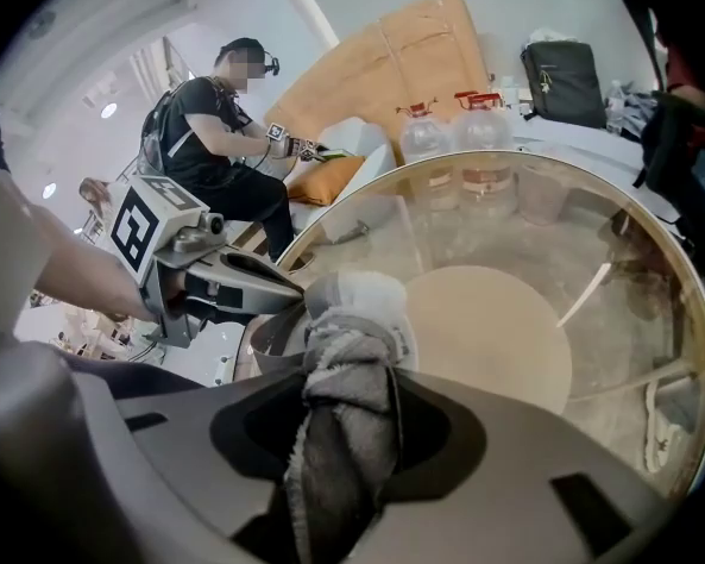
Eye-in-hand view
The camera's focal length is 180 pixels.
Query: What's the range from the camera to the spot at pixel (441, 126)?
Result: Maybe 0.575 m.
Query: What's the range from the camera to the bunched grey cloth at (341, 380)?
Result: Maybe 0.074 m.
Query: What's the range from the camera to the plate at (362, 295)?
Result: Maybe 0.108 m.
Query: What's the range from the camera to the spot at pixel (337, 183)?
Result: Maybe 0.883 m.
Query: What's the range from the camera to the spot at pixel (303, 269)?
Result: Maybe 0.340 m.
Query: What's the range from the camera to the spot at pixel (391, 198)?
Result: Maybe 0.364 m.
